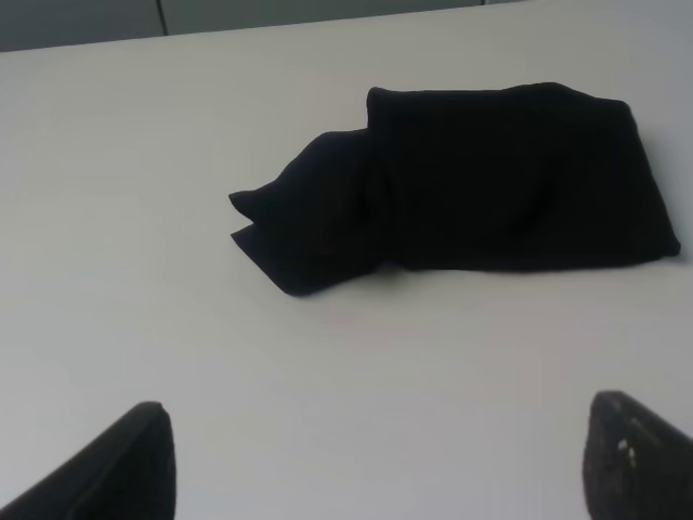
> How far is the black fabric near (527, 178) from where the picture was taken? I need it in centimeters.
Roughly 50.3 cm
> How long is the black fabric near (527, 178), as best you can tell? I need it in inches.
Roughly 12.4 in
